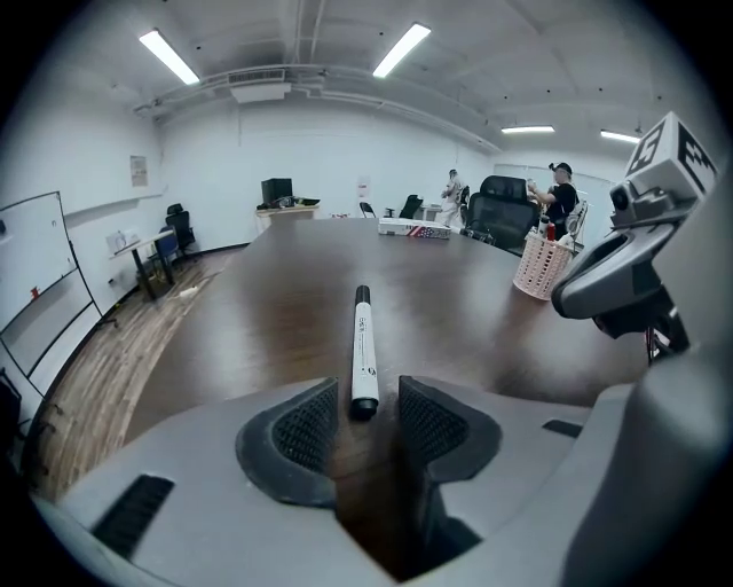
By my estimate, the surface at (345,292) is 8.8 inches from the camera.
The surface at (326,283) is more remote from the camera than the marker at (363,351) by 4.6 inches.
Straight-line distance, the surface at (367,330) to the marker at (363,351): 0.9 inches.
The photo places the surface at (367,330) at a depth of 5.8 inches.
